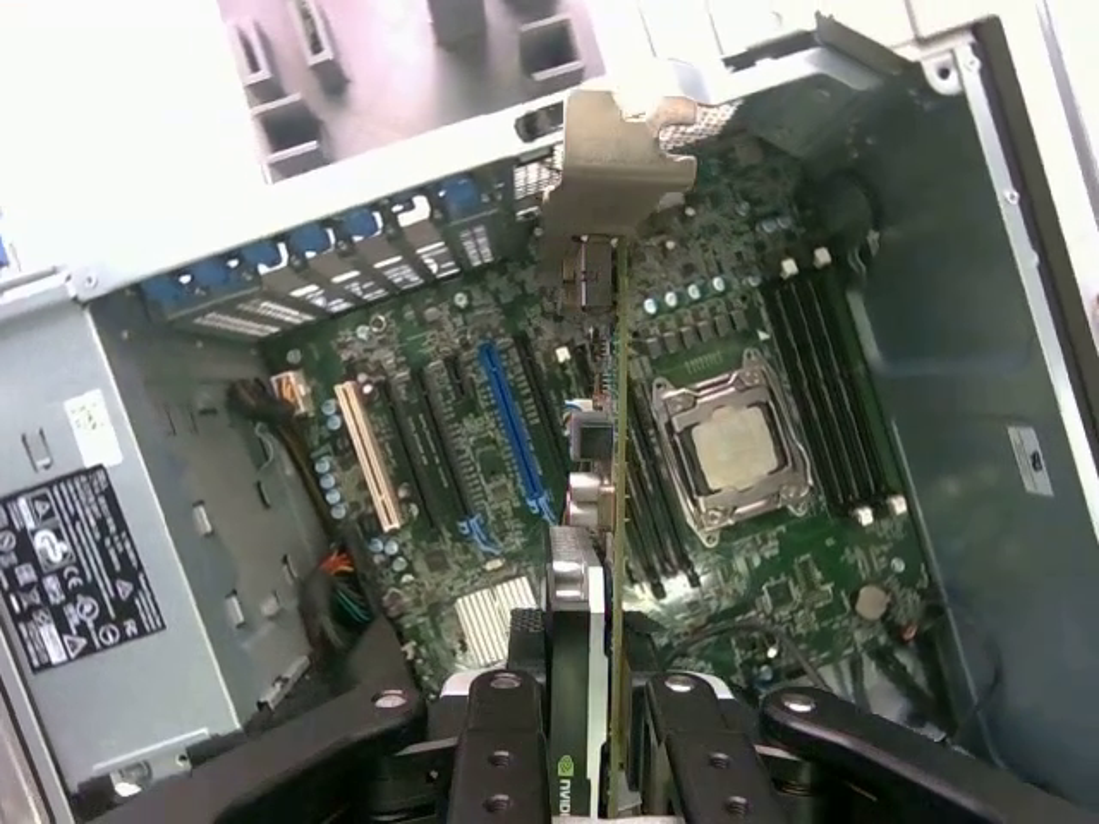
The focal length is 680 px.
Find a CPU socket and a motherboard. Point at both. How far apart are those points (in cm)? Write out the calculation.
CPU socket: pixel (739, 462), depth ~ 38.6 cm
Motherboard: pixel (437, 395), depth ~ 38.7 cm
Difference across the image ~ 17.7 cm
Depth difference = 38.7 - 38.6 = 0.1 cm
Total distance = sqrt(difference across the image**2 + depth difference**2) = sqrt(17.7**2 + 0.1**2) = 17.7 cm
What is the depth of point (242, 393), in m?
0.321
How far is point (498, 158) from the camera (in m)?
0.237
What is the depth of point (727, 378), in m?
0.387
